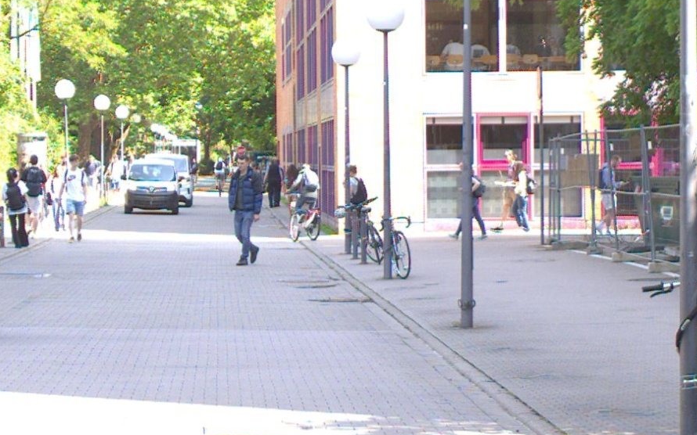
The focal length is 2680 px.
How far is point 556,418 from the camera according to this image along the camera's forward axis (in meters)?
17.0

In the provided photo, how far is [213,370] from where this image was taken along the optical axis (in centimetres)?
2096

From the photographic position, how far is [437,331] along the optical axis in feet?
86.0

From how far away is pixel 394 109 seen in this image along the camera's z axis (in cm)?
6248

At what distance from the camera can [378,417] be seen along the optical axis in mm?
17120

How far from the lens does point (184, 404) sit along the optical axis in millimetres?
17859
